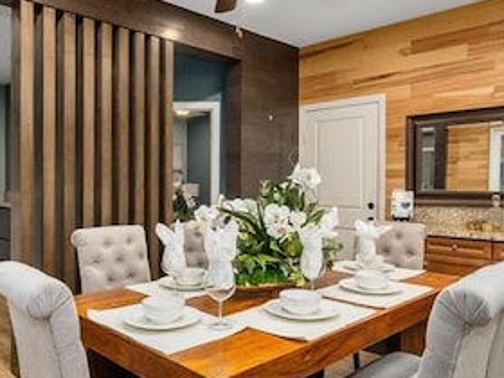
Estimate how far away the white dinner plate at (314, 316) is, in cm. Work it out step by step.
Edges: (263, 310), (340, 311)
True size ≈ 28.1 cm
Size in the image = √((340 - 263)² + (311 - 310)²) = 77 px
Focal length ≈ 480 px
Depth = focal length × true size / size in the image = 480 × 28.1 / 77 = 175.2 cm
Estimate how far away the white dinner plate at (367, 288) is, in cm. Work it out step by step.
Edges: (338, 285), (399, 290)
True size ≈ 27.3 cm
Size in the image = √((399 - 338)² + (290 - 285)²) = 61 px
Depth = focal length × true size / size in the image = 480 × 27.3 / 61 = 214.8 cm
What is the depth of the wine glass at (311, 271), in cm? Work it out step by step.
Edges: (309, 249), (309, 289)
True size ≈ 15.6 cm
Size in the image = 289 - 249 = 40 px
Depth = focal length × true size / size in the image = 480 × 15.6 / 40 = 187.2 cm
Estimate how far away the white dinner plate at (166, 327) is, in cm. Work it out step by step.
Edges: (124, 323), (199, 322)
True size ≈ 25.6 cm
Size in the image = √((199 - 124)² + (323 - 322)²) = 75 px
Depth = focal length × true size / size in the image = 480 × 25.6 / 75 = 163.8 cm
